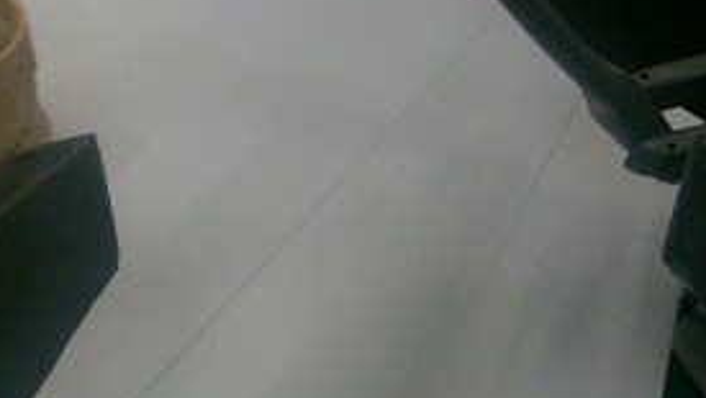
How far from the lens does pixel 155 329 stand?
0.225 m

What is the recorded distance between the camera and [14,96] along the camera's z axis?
0.197m

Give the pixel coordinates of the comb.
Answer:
(530, 19)

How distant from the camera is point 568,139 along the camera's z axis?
1.287 ft

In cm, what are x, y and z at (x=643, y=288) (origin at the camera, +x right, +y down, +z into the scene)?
(17.3, 5.4, 32.9)

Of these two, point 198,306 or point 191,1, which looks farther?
point 191,1

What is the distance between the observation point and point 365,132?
33.1cm

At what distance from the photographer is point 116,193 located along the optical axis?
25.5 centimetres

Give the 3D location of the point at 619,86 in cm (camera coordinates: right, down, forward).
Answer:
(9.5, -4.0, 19.7)

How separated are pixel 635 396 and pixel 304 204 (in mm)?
195

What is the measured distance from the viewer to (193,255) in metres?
0.249

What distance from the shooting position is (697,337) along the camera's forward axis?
31.8 centimetres

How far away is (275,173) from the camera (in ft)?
0.957

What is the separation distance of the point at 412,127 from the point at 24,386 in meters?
0.298

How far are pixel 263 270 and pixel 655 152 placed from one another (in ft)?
0.553

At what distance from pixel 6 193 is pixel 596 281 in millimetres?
316

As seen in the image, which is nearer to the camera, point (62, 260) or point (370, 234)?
point (62, 260)

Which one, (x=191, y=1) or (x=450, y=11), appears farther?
(x=450, y=11)
